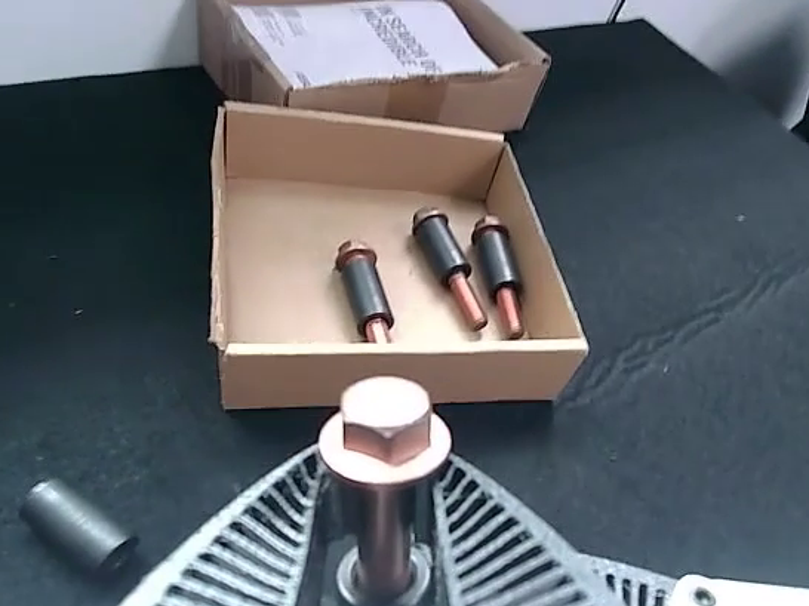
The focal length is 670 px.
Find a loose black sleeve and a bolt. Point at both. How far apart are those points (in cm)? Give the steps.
Loose black sleeve: at (77, 529), depth ≈ 21.9 cm
Bolt: at (384, 427), depth ≈ 11.0 cm
Difference in the image plane ≈ 11.7 cm
Depth difference = 21.9 − 11.0 = 10.9 cm
Total distance = √(difference in the image plane² + depth difference²) = √(11.7² + 10.9²) = 16.0 cm
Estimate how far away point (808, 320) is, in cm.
44.9
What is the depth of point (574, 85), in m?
0.567
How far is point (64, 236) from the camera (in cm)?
30.3
